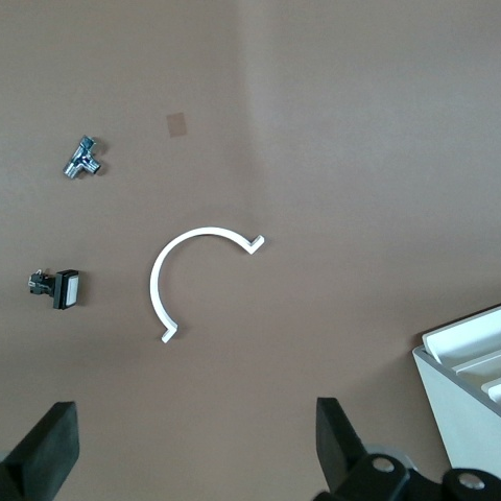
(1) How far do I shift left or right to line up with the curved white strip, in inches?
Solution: 1.7 in to the right
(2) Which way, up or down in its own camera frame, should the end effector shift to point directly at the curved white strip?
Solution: up
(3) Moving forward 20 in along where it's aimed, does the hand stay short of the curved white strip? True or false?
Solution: false
